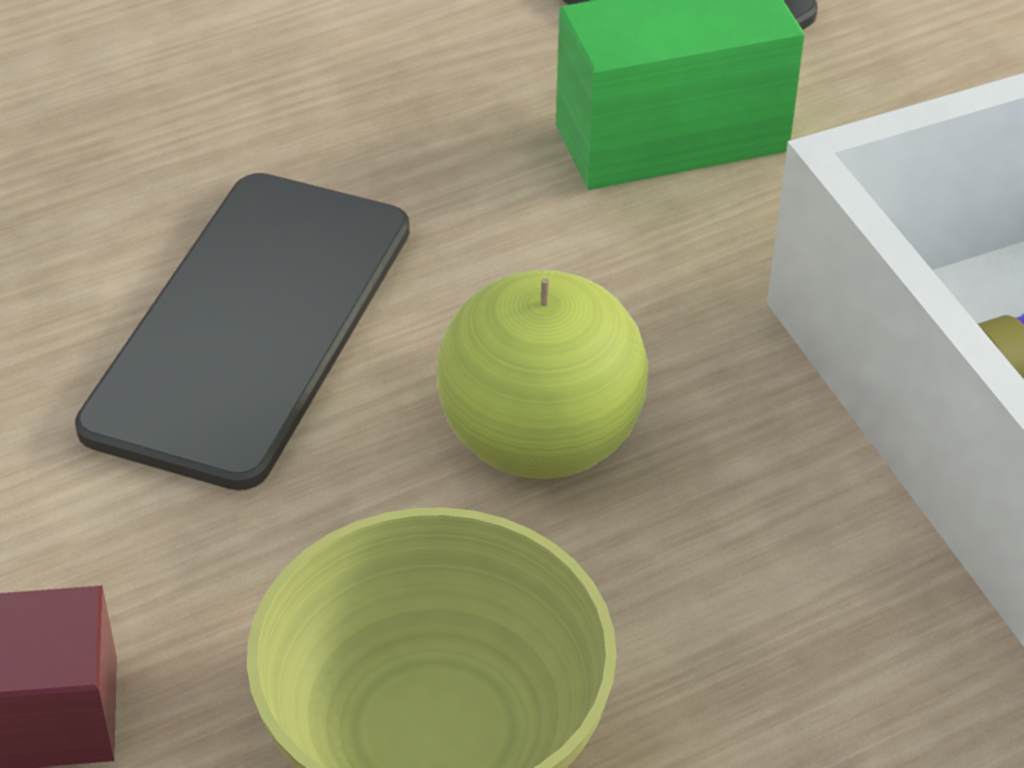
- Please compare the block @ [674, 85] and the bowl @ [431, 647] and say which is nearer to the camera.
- the bowl
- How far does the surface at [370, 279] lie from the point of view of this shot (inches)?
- 30.5 in
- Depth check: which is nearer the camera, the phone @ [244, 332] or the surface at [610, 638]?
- the surface at [610, 638]
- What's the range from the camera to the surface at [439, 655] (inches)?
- 26.2 in
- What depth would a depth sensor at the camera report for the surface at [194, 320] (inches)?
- 29.9 in
